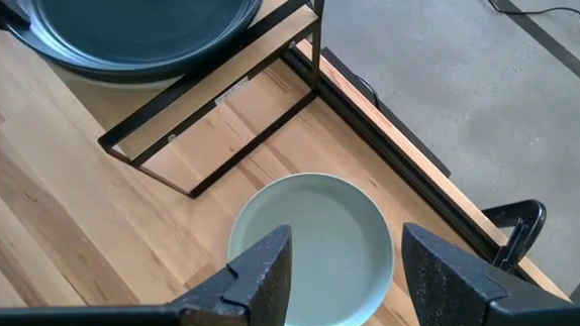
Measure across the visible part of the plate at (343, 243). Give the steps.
Actual size ≈ 18.8 cm
Edge pixels: (270, 185), (364, 322)
Size in the image = √((364 − 270)² + (322 − 185)²) = 166 px
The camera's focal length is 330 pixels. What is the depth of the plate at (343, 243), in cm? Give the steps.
Depth = focal length × actual size ÷ size in the image = 330 × 18.8 ÷ 166 = 37.4 cm
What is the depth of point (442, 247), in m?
0.09
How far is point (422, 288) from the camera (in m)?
0.09
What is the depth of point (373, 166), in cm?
41.7
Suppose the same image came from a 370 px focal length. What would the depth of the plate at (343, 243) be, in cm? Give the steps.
Depth = focal length × actual size ÷ size in the image = 370 × 18.8 ÷ 166 = 41.9 cm
